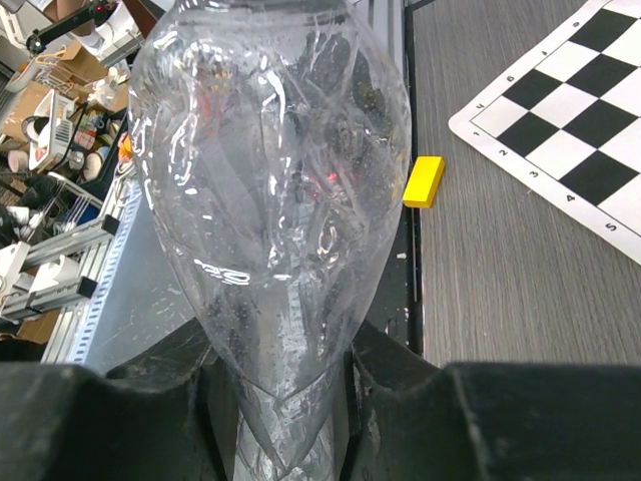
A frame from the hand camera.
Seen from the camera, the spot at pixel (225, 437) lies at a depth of 89 millimetres.
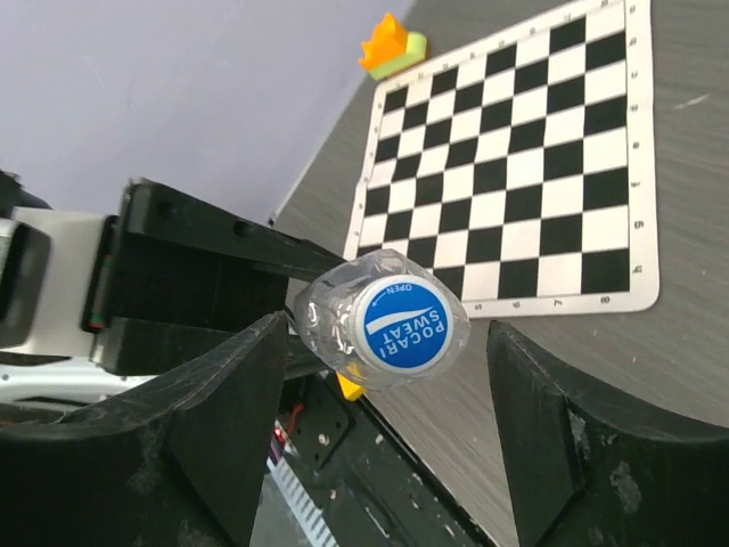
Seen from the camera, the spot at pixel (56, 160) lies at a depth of 611 millimetres.
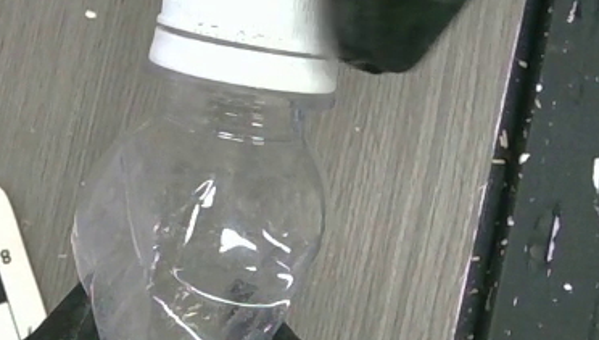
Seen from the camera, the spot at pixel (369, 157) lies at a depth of 314 millimetres.
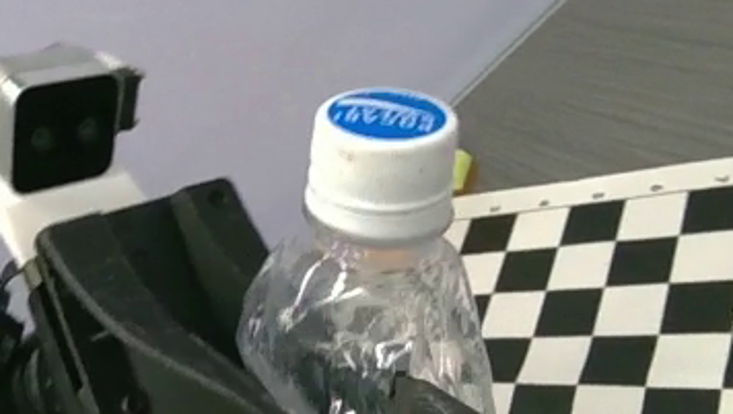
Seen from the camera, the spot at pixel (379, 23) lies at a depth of 838 millimetres.
